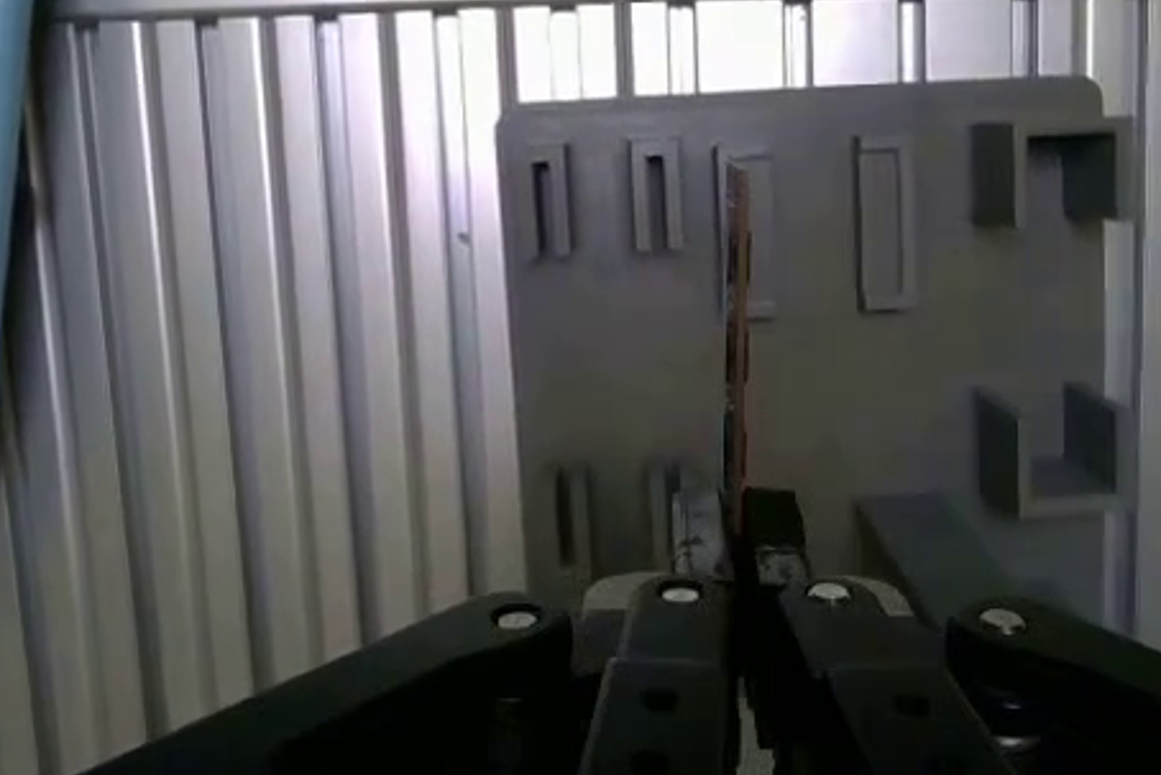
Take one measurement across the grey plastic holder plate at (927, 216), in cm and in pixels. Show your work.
Real size ≈ 20.5 cm
Edge pixels: (515, 345), (1103, 345)
Apparent size = 1103 − 515 = 588 px
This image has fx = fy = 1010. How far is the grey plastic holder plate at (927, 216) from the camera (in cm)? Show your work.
Distance = focal length × real size / apparent size = 1010 × 20.5 / 588 = 35.2 cm
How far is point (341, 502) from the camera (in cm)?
35.6
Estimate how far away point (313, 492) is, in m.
0.356
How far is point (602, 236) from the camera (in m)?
0.341
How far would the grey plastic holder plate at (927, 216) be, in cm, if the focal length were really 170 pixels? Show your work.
Distance = focal length × real size / apparent size = 170 × 20.5 / 588 = 5.9 cm
